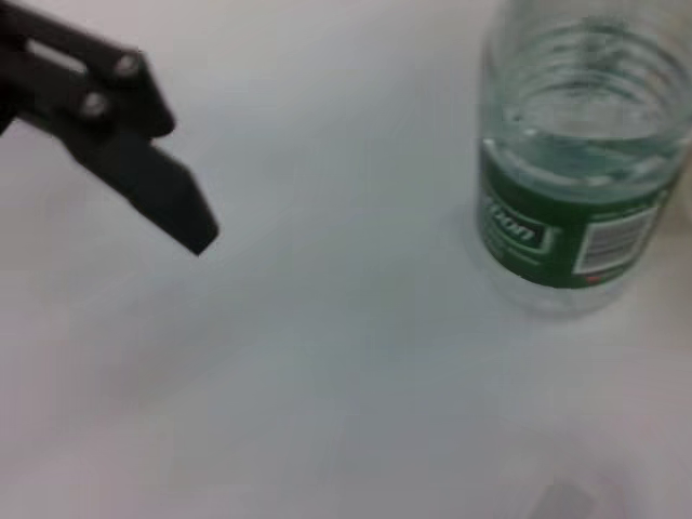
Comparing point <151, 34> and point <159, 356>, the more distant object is point <151, 34>.
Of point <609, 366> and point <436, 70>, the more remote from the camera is point <436, 70>.
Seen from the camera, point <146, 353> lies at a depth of 0.260 m.
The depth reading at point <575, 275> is 0.209 m.
